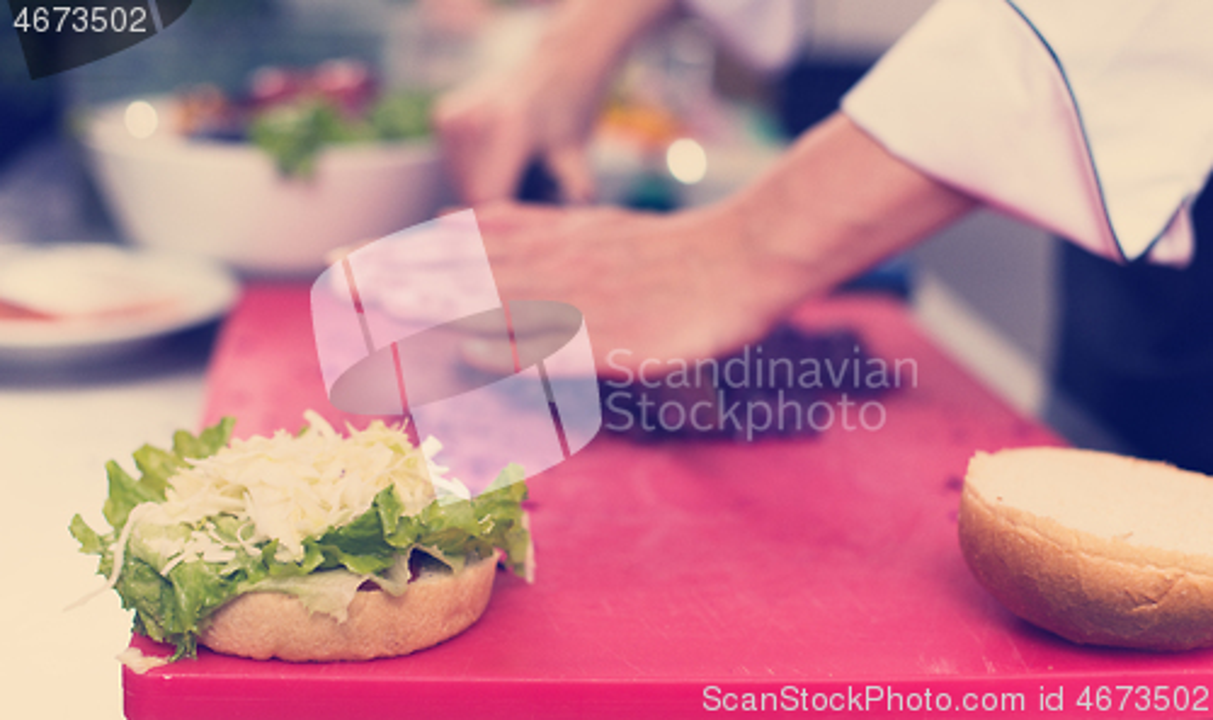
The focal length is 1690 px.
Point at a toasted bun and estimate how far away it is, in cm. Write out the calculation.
Pixel: (362, 624)
Edges: (200, 641), (486, 602)
Size in pixels = sqrt((486 - 200)**2 + (641 - 602)**2) = 289 px
True size ~ 10.9 cm
Depth = focal length * true size / size in pixels = 1690 * 10.9 / 289 = 63.7 cm
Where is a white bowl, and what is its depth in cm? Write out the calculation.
Pixel: (258, 192)
Edges: (98, 178), (447, 202)
Size in pixels = sqrt((447 - 98)**2 + (202 - 178)**2) = 350 px
True size ~ 20.9 cm
Depth = focal length * true size / size in pixels = 1690 * 20.9 / 350 = 100.9 cm
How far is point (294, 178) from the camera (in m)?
0.993
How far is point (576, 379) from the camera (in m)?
0.828
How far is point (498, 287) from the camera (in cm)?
87.5
